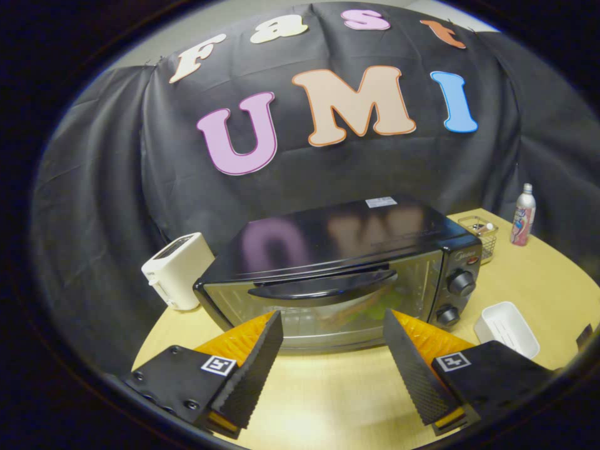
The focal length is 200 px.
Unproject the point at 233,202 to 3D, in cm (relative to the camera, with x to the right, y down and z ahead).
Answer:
(-23.7, -9.0, 69.6)

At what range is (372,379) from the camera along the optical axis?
187mm

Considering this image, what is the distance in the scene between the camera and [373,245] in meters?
0.195

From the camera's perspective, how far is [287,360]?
254 millimetres

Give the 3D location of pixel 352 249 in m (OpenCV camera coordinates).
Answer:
(0.052, 0.028, 0.200)

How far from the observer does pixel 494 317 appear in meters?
0.178

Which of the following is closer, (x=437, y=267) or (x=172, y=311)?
(x=437, y=267)

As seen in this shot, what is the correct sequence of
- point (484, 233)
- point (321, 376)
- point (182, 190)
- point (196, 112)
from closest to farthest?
point (321, 376) < point (484, 233) < point (196, 112) < point (182, 190)

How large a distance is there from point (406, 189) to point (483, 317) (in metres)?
0.531

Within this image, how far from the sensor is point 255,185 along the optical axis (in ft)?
2.169

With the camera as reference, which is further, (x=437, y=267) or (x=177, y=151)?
(x=177, y=151)

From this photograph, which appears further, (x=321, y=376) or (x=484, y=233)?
(x=484, y=233)

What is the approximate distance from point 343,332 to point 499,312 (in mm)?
261

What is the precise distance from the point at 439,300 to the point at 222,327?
0.911 feet

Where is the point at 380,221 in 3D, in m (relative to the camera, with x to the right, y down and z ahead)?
(0.103, -0.006, 0.249)

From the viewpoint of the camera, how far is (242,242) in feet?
0.949

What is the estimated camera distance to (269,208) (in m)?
0.689

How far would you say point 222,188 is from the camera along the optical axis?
0.679 meters

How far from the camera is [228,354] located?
0.263 ft

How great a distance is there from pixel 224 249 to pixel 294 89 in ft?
1.868

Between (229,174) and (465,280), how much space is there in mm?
702

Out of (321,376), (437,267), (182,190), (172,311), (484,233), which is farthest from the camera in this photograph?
(182,190)

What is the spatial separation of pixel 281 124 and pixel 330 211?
1.355 feet
